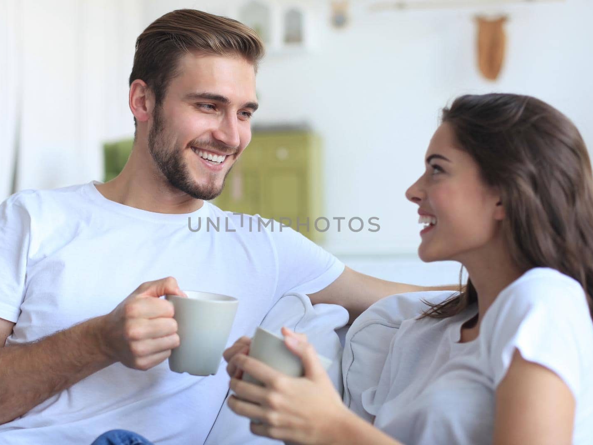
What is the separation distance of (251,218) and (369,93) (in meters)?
4.46

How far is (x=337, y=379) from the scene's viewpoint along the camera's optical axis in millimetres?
1251

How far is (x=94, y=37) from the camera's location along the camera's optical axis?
4647 mm

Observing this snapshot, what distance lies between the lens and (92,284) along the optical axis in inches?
51.8

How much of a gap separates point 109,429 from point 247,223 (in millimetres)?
567

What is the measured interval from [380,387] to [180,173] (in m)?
0.70

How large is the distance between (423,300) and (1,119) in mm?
3019

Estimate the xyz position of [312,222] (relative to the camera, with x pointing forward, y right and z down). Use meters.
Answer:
(5.59, 0.14, 0.00)

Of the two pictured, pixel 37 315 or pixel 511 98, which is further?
pixel 37 315

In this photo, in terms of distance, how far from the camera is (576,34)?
537 centimetres

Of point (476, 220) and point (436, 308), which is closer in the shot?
point (476, 220)

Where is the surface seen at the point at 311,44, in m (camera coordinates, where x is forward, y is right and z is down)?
(5.81, 0.14, -1.64)

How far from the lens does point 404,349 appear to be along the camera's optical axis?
1.14 m

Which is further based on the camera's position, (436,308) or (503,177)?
(436,308)

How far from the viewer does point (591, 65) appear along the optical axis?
17.6 ft

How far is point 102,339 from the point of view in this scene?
1.07 m

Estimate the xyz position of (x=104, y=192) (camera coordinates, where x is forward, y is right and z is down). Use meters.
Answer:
(1.51, -0.47, -0.07)

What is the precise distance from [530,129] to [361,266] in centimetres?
110

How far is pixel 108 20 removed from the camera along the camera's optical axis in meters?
5.00

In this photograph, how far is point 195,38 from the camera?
1.52m

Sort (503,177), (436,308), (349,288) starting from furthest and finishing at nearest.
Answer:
(349,288) > (436,308) > (503,177)

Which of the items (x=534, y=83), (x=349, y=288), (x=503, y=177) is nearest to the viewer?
(x=503, y=177)

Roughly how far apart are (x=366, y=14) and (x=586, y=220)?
16.9 feet
